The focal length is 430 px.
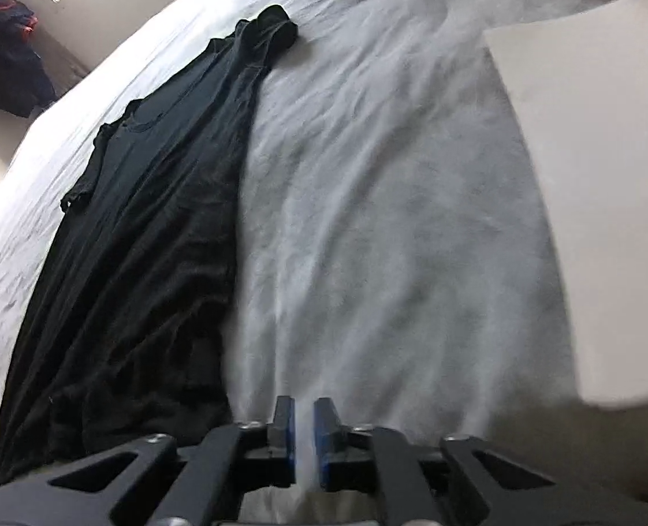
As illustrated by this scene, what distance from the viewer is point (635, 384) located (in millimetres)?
112

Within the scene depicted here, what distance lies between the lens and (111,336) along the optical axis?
301 mm

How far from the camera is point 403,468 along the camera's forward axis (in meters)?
0.074

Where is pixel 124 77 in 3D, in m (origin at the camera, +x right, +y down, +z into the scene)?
(-0.474, -0.464, 0.898)

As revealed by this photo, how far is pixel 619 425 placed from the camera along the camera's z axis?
11.0cm

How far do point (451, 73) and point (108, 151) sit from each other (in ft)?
1.715

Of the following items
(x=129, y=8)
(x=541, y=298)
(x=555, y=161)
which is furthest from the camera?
(x=129, y=8)

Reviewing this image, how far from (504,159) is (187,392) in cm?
20.9

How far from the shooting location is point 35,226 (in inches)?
25.37

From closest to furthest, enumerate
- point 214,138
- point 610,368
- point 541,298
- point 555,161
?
1. point 610,368
2. point 541,298
3. point 555,161
4. point 214,138

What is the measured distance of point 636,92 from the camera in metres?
0.159

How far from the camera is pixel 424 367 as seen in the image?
163 mm

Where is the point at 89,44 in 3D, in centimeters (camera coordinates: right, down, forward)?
(-149.7, -148.0, 225.3)

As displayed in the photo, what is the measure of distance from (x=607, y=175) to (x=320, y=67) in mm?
275

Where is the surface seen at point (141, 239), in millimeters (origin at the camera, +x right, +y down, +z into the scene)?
(-158, -22, 350)

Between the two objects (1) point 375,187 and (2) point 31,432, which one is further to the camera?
(2) point 31,432

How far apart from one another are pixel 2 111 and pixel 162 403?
9.296ft

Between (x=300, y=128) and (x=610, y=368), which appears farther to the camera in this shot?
(x=300, y=128)

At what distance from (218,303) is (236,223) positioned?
2.51 inches

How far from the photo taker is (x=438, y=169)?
0.215m

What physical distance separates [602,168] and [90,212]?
52.2cm

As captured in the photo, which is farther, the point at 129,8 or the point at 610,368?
the point at 129,8

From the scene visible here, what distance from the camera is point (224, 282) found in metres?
0.255
